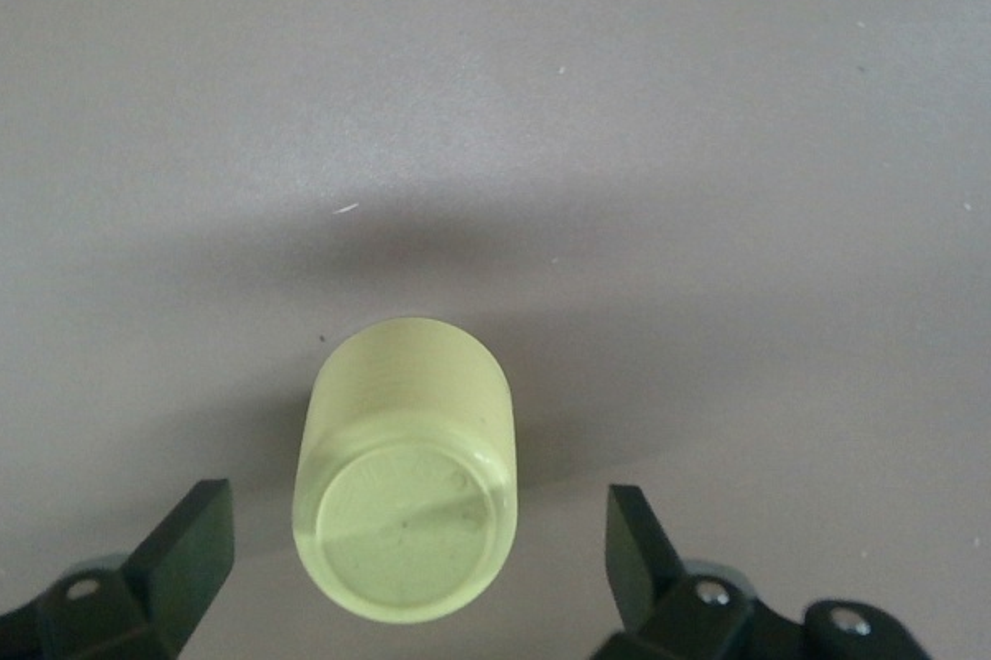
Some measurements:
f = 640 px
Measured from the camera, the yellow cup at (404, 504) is six inches away.
